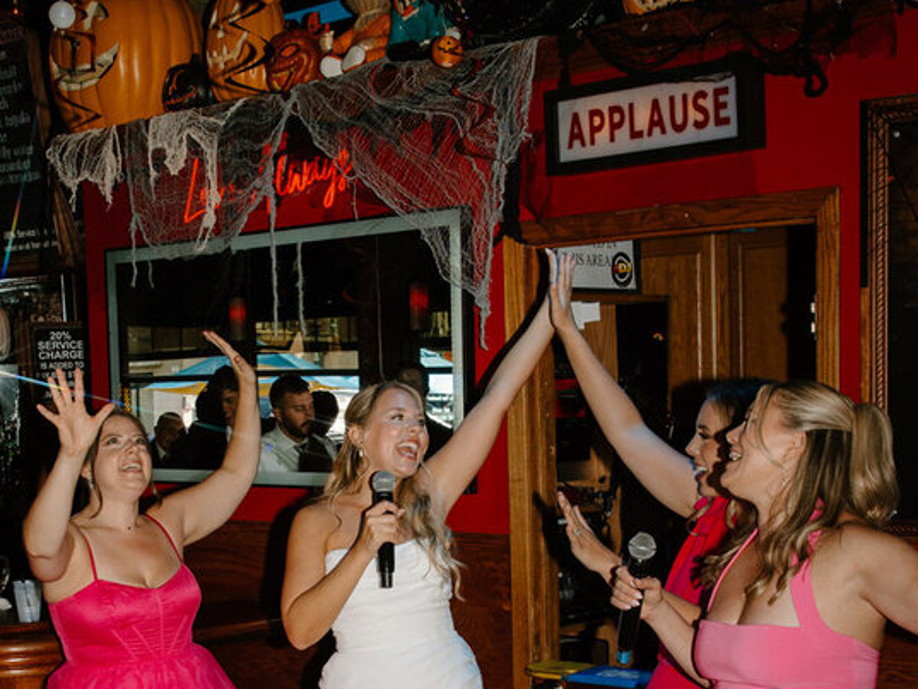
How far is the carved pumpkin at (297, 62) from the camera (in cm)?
523.4
